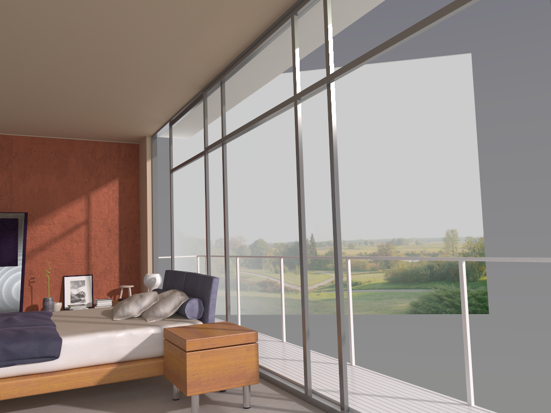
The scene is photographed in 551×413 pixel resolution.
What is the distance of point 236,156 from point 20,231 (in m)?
18.7

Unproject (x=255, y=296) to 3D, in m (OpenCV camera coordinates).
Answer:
(-1.05, 4.67, 24.87)

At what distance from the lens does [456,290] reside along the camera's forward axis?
75.0ft

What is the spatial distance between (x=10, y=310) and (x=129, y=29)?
502cm

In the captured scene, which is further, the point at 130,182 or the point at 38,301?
the point at 130,182

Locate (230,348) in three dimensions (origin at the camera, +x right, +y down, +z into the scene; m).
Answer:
(-0.33, 1.04, 3.51)

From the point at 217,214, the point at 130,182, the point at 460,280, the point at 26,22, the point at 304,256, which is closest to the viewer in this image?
the point at 460,280

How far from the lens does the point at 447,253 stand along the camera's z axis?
75.7 ft

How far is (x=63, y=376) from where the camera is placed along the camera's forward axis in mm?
3573

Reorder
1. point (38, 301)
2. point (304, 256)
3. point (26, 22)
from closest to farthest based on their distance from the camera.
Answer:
point (304, 256), point (26, 22), point (38, 301)

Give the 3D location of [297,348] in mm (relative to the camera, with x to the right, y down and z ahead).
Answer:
(246, 1563, 5259)

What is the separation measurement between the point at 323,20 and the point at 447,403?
3.22 m

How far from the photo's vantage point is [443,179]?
23355 millimetres

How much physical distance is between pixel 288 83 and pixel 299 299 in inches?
447

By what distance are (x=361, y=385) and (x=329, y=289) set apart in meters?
20.6

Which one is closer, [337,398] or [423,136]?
[337,398]

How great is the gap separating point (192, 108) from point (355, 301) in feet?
62.7

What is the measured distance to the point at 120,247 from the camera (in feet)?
27.6

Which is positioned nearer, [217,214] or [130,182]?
[130,182]

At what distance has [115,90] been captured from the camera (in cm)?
580

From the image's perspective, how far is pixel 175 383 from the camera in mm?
3581

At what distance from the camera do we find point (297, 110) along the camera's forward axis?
3835mm

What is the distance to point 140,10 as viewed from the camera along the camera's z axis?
12.8 ft
